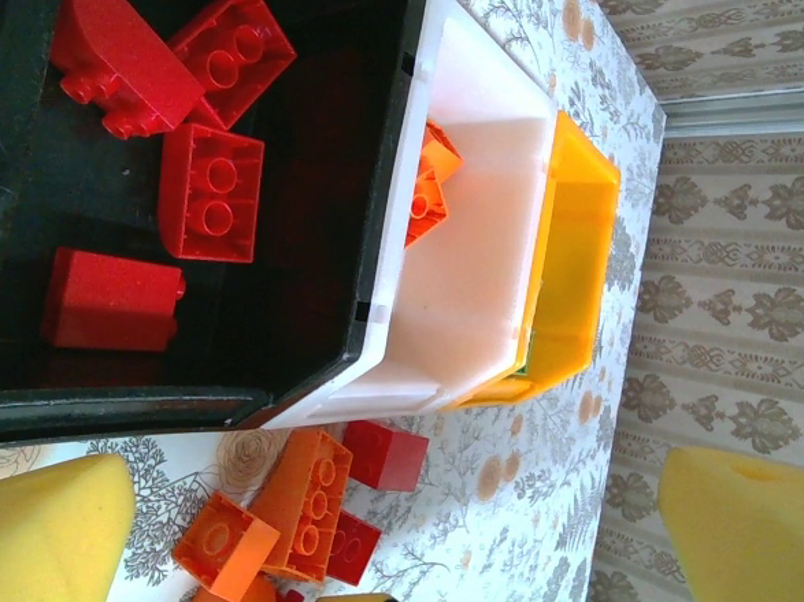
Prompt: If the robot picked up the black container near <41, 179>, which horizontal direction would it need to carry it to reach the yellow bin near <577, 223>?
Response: Right.

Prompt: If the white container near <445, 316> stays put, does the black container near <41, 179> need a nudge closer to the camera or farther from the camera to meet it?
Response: Farther.

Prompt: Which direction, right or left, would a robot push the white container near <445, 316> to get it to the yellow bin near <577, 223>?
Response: Right.

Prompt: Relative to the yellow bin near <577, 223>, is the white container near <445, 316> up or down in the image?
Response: Down.

